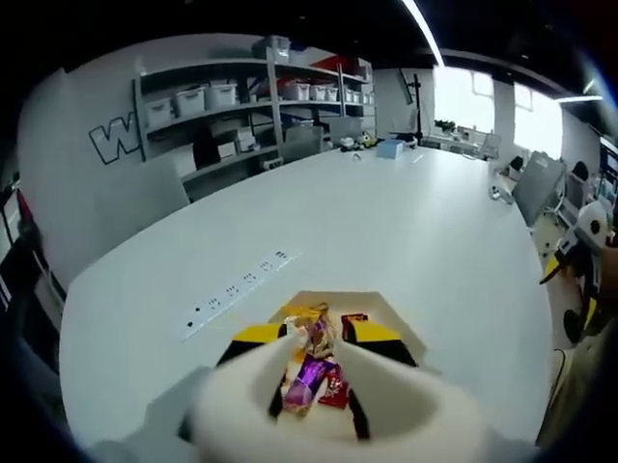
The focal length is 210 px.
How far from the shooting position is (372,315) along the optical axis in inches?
10.16

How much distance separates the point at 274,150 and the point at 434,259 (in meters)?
2.448

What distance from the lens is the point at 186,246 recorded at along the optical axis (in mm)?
474

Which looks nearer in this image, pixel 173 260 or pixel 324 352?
pixel 324 352

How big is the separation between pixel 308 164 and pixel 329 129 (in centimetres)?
181.0

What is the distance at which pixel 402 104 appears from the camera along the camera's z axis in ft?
12.506

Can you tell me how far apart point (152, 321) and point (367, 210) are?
0.576m

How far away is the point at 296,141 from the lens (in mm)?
2126

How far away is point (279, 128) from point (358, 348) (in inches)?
94.84

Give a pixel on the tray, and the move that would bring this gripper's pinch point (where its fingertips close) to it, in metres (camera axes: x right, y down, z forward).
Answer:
(393, 315), offset (0.106, 0.057, 0.109)

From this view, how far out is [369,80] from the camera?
3.364 meters

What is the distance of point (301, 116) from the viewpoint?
296.2cm

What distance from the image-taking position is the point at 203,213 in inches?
25.44

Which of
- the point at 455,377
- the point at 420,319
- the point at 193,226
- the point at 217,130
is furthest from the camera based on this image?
the point at 217,130

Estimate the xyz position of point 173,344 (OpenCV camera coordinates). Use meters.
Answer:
(-0.224, 0.180, 0.231)

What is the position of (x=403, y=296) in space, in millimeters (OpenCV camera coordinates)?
(143, 102, 291)

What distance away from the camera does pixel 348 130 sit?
2525mm

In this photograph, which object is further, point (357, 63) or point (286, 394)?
point (357, 63)
